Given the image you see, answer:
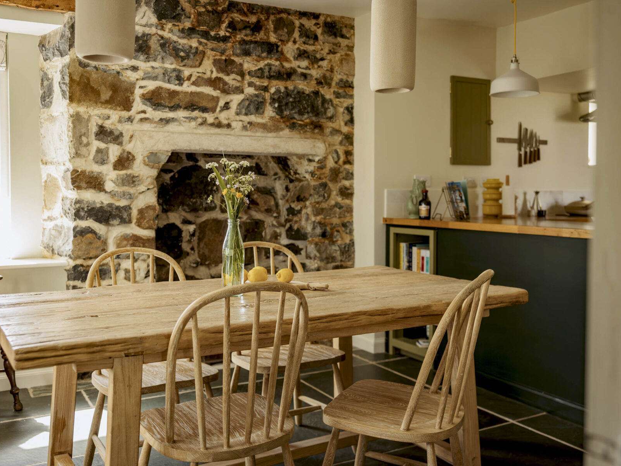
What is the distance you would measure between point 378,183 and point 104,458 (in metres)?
2.80

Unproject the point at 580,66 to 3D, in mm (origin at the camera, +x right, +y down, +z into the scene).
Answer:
(1900, -1169, 4043)

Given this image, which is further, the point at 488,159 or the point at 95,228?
the point at 488,159

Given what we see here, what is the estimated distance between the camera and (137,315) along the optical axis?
1.76 m

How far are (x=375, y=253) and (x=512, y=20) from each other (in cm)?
208

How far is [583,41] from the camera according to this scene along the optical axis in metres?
3.98

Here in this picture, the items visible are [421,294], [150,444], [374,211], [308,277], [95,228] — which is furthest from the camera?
[374,211]

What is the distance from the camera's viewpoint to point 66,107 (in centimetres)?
329

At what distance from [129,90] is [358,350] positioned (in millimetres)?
2379

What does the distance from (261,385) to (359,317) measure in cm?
168

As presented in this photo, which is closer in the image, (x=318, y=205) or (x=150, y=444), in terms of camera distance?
(x=150, y=444)

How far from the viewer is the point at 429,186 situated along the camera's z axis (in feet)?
14.1

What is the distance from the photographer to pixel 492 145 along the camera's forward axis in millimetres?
4607

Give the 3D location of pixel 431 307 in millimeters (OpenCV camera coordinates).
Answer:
(425, 263, 2016)

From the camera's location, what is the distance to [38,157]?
3.64m

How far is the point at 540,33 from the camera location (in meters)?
4.33

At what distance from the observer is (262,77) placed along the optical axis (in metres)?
3.89

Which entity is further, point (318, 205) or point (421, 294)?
point (318, 205)

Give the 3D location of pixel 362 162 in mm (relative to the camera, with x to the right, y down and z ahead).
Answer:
(381, -515, 4205)

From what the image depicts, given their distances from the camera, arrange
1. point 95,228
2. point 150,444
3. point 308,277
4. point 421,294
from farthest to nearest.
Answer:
point 95,228, point 308,277, point 421,294, point 150,444

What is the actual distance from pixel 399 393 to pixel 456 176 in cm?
270

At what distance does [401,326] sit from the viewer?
200 cm

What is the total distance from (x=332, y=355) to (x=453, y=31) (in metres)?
2.91
